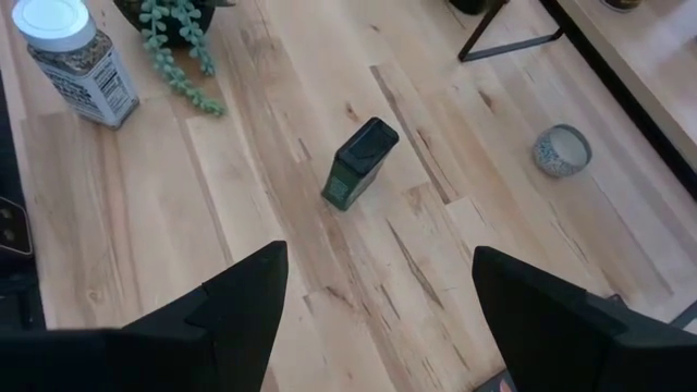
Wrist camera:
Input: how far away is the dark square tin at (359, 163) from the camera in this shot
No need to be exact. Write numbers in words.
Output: Twenty-eight centimetres
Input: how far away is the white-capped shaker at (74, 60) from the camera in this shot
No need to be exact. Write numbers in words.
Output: Twenty-six centimetres
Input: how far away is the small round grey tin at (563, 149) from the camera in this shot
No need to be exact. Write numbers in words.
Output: Forty-one centimetres
